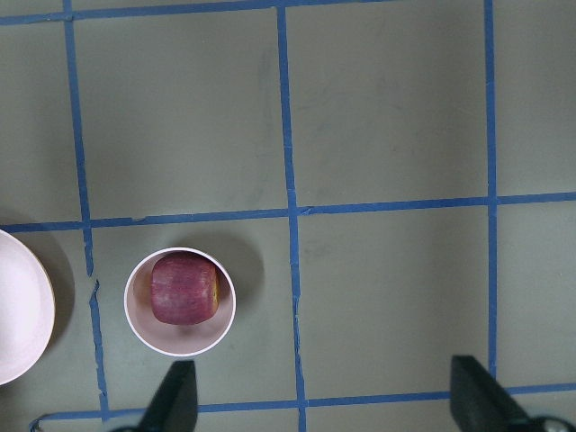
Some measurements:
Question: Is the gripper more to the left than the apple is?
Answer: no

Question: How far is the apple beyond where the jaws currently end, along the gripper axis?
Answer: approximately 0.294 metres

